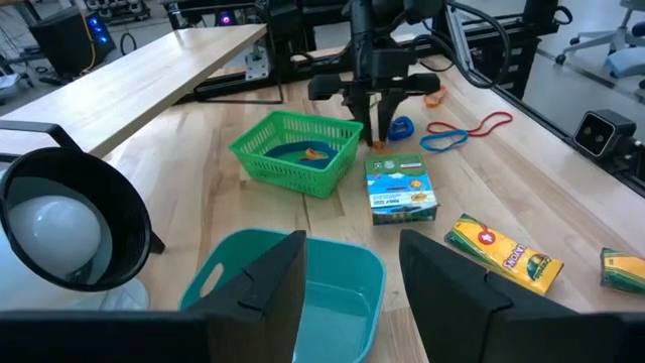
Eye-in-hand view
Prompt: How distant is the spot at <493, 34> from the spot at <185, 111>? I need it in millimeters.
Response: The Euclidean distance from the spot at <185, 111> to the spot at <493, 34> measures 702mm.

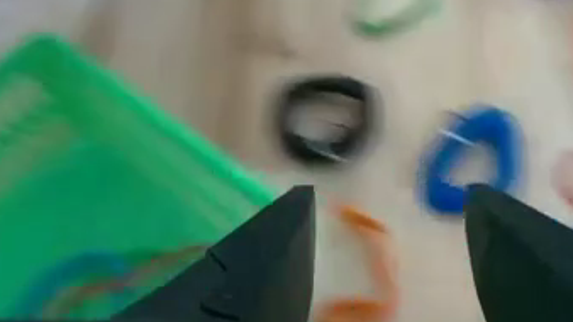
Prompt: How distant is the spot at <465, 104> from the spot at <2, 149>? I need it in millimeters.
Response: The Euclidean distance from the spot at <2, 149> to the spot at <465, 104> measures 214mm.

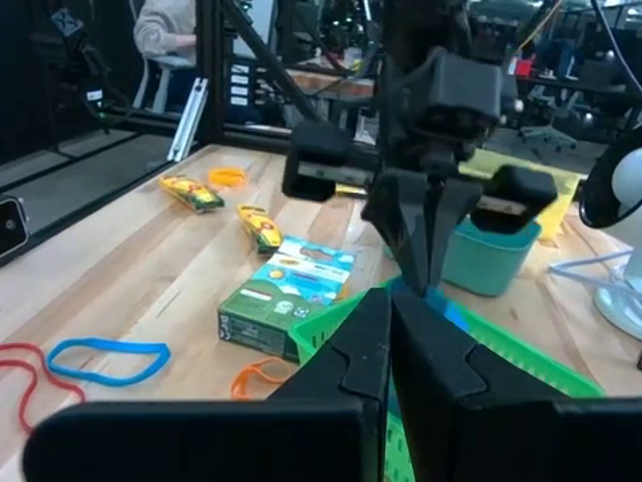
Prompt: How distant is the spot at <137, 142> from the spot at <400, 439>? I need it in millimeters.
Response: The Euclidean distance from the spot at <400, 439> to the spot at <137, 142> measures 3996mm.

